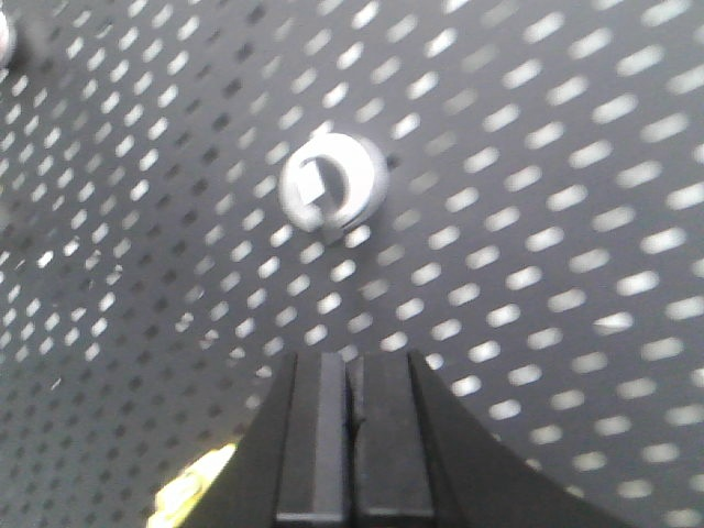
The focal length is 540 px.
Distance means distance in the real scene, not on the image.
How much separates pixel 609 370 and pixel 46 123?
29.3 centimetres

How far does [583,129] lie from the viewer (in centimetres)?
18.7

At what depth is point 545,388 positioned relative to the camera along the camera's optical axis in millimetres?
204

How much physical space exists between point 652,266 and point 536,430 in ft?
0.24

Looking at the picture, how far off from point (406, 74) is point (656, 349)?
13.3cm

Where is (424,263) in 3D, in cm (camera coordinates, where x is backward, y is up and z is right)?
(-21.8, -0.7, 2.9)

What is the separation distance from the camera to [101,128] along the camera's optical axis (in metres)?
0.28

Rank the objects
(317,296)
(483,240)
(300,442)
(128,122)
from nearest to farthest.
(300,442)
(483,240)
(317,296)
(128,122)

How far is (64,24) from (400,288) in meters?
0.22

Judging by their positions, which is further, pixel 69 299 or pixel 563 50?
pixel 69 299

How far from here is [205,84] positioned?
0.822 ft

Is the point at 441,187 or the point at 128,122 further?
the point at 128,122

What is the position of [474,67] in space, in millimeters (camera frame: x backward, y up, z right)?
(-200, 65, 45)

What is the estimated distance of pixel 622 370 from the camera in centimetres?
19.3

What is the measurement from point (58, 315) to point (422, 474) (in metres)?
0.28

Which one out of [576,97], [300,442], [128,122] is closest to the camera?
[300,442]

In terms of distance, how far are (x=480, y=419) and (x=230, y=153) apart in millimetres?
156

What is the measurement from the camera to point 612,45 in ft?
0.59

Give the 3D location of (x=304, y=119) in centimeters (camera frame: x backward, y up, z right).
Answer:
(-23.1, 5.4, -2.0)

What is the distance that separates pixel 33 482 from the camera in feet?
1.11

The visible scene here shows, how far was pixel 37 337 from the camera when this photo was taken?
1.008 ft

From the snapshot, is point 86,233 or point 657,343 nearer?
point 657,343

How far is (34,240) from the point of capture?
30.4 cm
